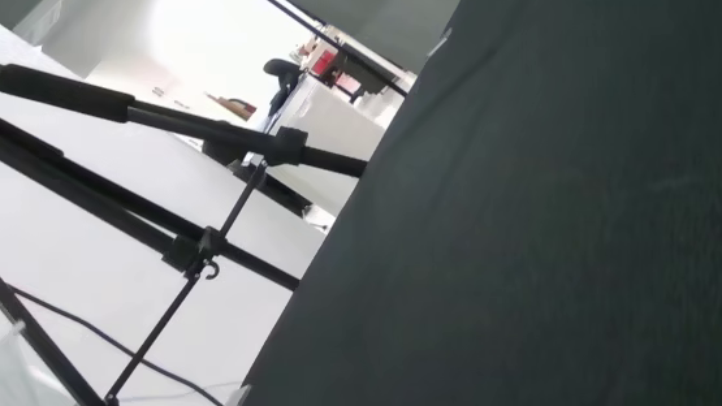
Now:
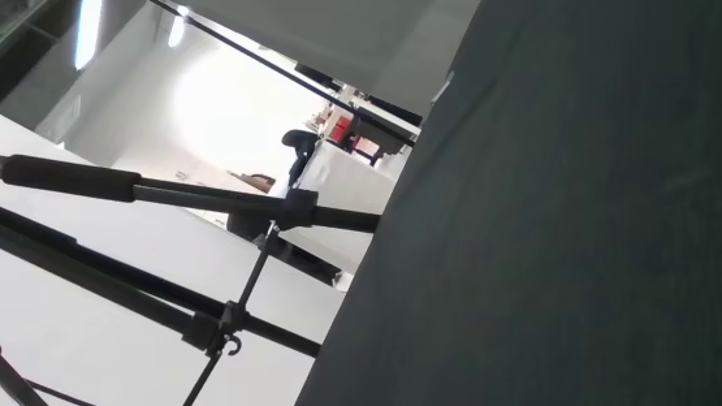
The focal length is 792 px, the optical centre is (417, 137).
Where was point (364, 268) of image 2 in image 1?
[348, 212]
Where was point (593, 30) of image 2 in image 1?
[600, 16]
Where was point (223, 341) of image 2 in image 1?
[201, 265]
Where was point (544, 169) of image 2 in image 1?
[540, 146]
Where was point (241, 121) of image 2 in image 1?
[223, 43]
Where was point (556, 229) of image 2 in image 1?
[548, 206]
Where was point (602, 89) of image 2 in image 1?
[604, 78]
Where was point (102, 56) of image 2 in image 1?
out of view
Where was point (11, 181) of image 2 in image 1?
[7, 90]
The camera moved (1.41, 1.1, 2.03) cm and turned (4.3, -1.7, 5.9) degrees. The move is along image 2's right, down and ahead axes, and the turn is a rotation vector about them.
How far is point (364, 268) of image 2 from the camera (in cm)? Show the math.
Same point in image 1: (348, 212)
Lens distortion: small
With the camera's turn undone = (348, 212) rotated by (-4.3, 1.7, -5.9) degrees = (382, 278)
Parallax in x = 382 − 364 = 18 px
Pixels from centre = 382 − 417 = -35 px
Depth = (focal length × move right − pixels from centre × move ahead) / parallax = (792 × 1.41 − (-35) × 2.03) / 18 = (1116.72 − (-71.05)) / 18 = 1187.77 / 18 = 66.0 cm
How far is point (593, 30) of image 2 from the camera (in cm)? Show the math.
Same point in image 1: (600, 16)
Lens distortion: small
With the camera's turn undone = (600, 16) rotated by (-4.3, 1.7, -5.9) degrees = (613, 56)
Parallax in y = 56 − 30 = 26 px
Pixels from centre = 56 − 137 = -81 px
Depth = (focal length × move down − pixels from centre × move ahead) / parallax = (792 × 1.1 − (-81) × 2.03) / 26 = (871.2 − (-164.43)) / 26 = 1035.63 / 26 = 39.8 cm
